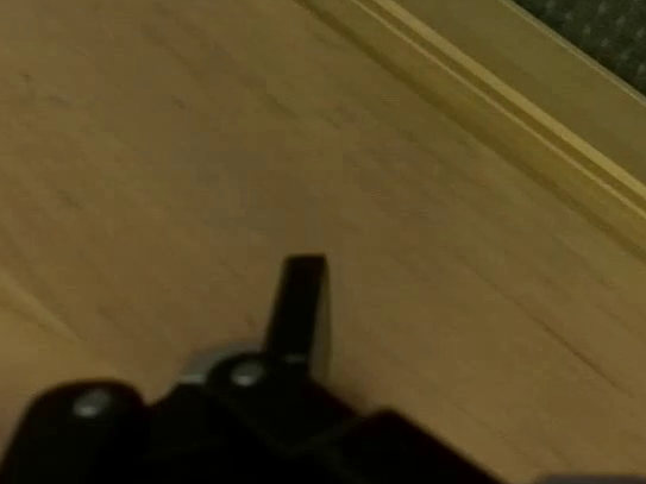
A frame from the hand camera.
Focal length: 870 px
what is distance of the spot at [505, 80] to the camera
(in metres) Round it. 0.66 metres
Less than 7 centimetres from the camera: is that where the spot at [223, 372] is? No
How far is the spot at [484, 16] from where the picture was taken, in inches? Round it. 29 inches
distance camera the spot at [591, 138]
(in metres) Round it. 0.65 metres
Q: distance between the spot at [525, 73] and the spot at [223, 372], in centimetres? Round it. 62 centimetres
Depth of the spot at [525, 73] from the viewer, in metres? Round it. 0.69 metres
